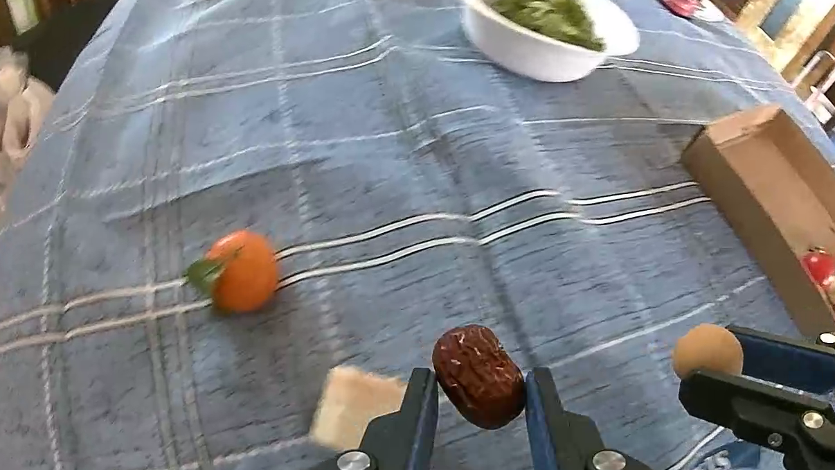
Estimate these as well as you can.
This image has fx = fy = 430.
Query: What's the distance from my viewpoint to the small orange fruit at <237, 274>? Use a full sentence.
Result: The distance between the lens and the small orange fruit at <237, 274> is 15.3 cm.
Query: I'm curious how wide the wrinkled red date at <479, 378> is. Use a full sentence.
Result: A grasp on the wrinkled red date at <479, 378> requires a jaw opening of about 2.1 cm.
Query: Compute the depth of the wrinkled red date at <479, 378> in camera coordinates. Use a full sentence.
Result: The camera is separated from the wrinkled red date at <479, 378> by 11.6 cm.
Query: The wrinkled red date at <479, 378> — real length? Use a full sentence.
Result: Judging from the image, the wrinkled red date at <479, 378> is about 3.2 cm long.
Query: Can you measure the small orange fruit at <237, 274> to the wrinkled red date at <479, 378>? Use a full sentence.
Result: The small orange fruit at <237, 274> and the wrinkled red date at <479, 378> are 10.8 cm apart.
